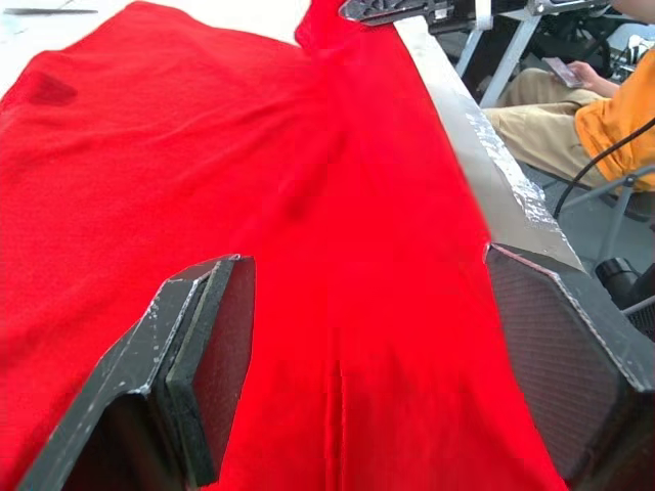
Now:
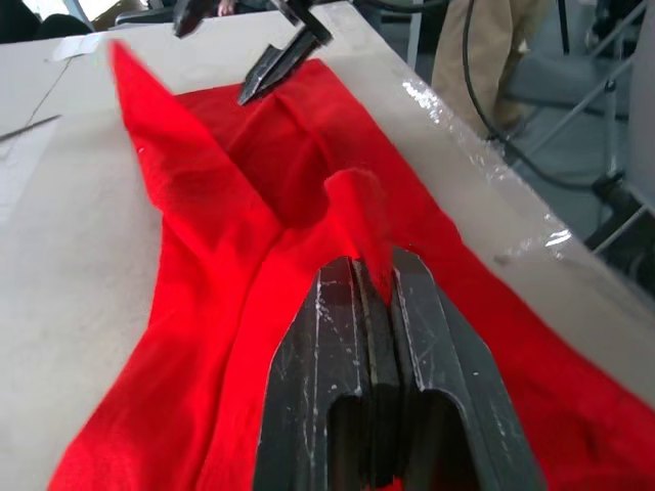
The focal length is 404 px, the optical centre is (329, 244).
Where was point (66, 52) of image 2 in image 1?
out of view
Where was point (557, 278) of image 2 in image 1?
hidden
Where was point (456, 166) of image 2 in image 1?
[488, 197]
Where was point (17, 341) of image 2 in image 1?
out of view
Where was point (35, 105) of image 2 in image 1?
out of view
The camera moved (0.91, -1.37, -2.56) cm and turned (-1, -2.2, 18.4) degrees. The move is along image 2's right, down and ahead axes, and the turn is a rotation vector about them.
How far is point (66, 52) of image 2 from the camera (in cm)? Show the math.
Same point in image 1: out of view, so can't triangulate
Estimated depth ≈ 53.8 cm
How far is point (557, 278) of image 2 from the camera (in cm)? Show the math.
Same point in image 1: hidden, so can't triangulate
Estimated depth ≈ 22.7 cm
